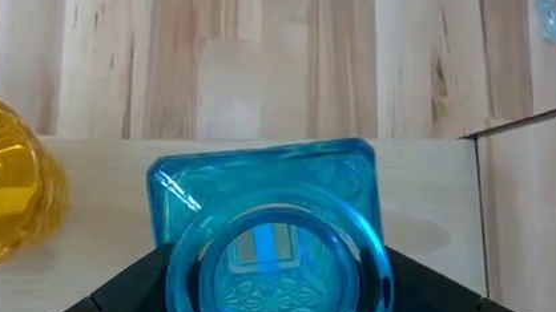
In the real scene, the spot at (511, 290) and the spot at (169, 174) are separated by 31.6 centimeters, point to point.
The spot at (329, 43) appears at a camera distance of 33.0 centimeters.
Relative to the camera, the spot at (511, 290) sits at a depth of 33.3 centimeters.
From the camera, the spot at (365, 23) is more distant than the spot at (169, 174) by 22.9 centimeters.
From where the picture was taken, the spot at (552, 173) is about 35.9 centimeters away.
